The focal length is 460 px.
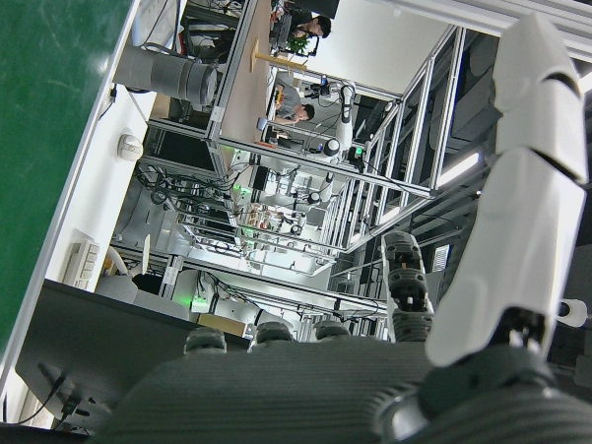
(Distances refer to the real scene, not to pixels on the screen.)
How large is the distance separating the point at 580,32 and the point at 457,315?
0.631 metres

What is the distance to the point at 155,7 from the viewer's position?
1028 mm

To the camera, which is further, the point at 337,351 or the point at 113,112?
the point at 113,112

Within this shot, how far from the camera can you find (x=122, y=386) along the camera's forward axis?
60.3 centimetres

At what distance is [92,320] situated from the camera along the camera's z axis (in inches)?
19.55

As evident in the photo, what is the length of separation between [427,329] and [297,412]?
13.7cm

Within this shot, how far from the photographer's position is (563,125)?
13.6 centimetres

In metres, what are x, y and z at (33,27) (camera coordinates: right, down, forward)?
(-0.119, -0.088, 0.208)

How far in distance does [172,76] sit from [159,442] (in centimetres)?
80.0

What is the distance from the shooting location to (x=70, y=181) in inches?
11.05

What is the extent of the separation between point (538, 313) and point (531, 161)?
0.192ft

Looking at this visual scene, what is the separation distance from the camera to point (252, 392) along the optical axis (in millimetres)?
116

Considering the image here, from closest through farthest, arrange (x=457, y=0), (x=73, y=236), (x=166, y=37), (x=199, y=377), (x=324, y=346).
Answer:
(x=199, y=377)
(x=324, y=346)
(x=457, y=0)
(x=73, y=236)
(x=166, y=37)

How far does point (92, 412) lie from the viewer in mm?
707

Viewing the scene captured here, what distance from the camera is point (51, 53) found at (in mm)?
226

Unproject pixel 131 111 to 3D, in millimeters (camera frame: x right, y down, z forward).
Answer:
(-404, -271, 1129)

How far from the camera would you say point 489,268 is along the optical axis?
9.2 centimetres

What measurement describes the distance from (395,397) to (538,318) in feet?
0.112

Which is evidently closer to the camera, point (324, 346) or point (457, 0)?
point (324, 346)

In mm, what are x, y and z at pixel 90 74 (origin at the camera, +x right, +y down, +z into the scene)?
(-121, -87, 270)

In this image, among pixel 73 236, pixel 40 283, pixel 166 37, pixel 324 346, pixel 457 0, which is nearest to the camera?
pixel 324 346

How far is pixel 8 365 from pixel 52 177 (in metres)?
0.110

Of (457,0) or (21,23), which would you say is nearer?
(21,23)
